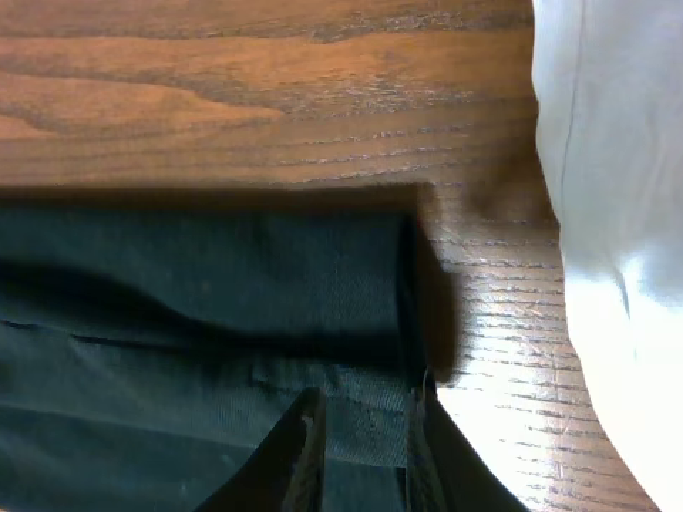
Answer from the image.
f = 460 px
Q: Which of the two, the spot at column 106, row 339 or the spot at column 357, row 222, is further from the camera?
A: the spot at column 106, row 339
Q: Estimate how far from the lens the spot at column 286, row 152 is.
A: roughly 14.8 centimeters
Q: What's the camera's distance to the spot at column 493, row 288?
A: roughly 13.2 centimeters
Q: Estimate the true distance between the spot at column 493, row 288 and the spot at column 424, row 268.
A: roughly 2.1 centimeters
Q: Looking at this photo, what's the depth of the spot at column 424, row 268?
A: roughly 13.9 centimeters
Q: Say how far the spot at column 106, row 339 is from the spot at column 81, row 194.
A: roughly 5.9 centimeters
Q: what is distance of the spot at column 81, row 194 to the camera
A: roughly 19.0 centimeters
